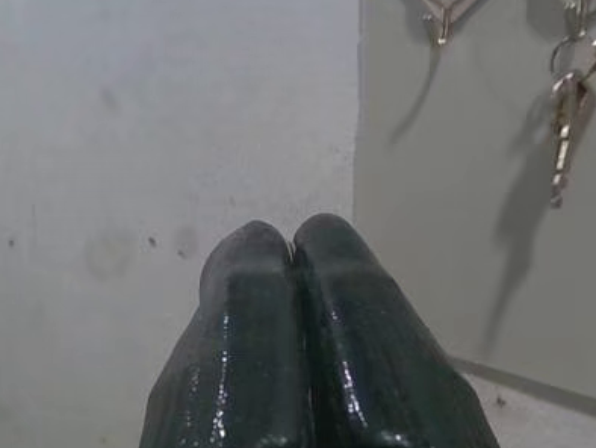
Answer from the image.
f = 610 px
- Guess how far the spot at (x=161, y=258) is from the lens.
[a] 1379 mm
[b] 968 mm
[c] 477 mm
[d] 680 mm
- [c] 477 mm
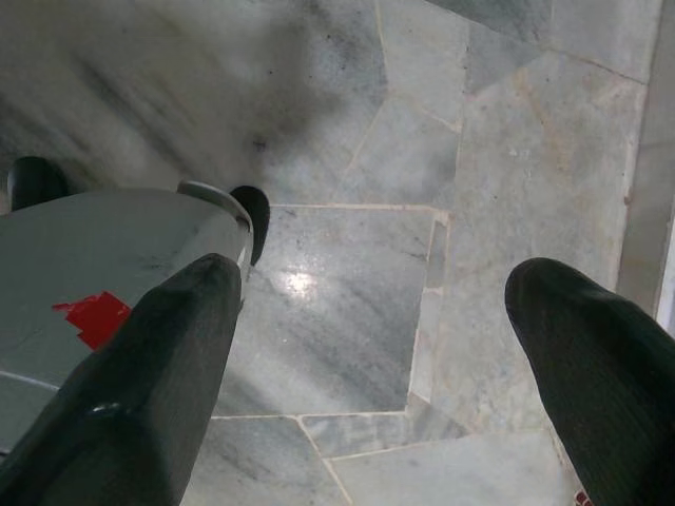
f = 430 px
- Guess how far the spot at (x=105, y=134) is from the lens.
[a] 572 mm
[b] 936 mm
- [a] 572 mm
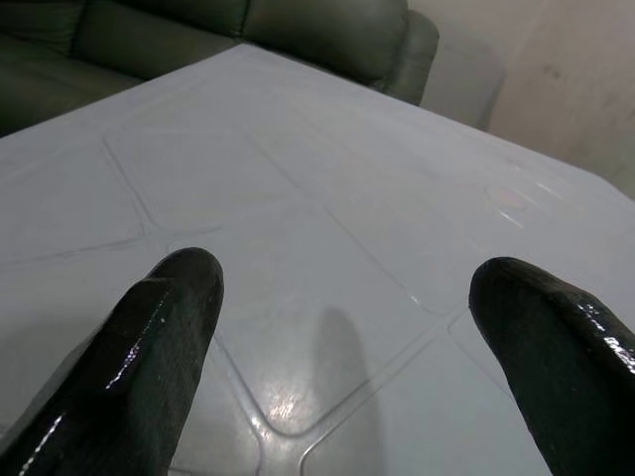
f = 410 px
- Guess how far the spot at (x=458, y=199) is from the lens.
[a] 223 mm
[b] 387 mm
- [b] 387 mm
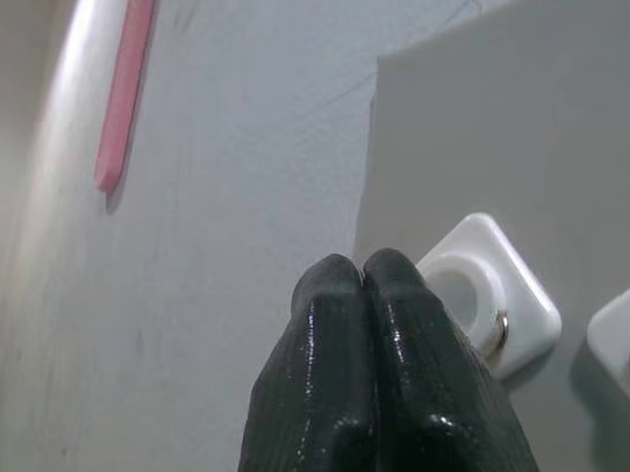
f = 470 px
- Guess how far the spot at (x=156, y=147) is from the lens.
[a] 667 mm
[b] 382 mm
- [b] 382 mm
